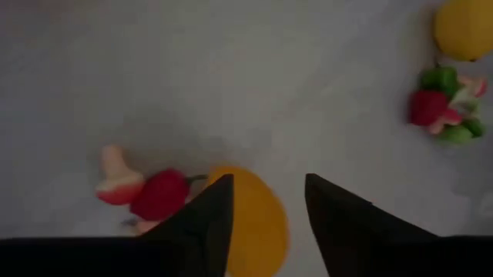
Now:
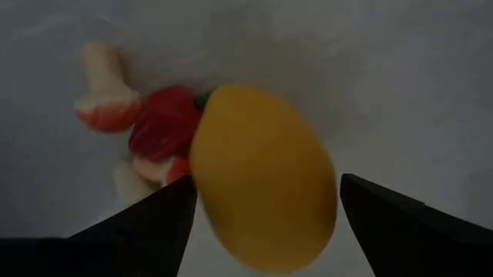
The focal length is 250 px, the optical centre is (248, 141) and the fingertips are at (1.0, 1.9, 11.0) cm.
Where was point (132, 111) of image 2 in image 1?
[138, 188]
